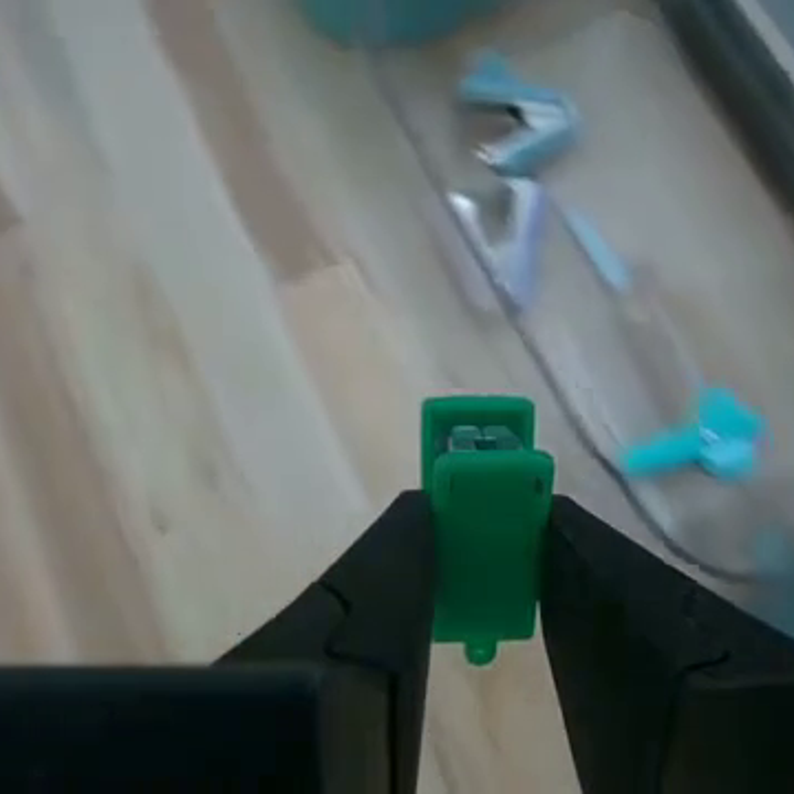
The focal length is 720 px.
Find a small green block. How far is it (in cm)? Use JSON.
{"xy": [488, 475], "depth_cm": 9.5}
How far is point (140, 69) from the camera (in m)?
0.346
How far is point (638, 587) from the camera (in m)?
0.072
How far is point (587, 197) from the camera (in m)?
0.322
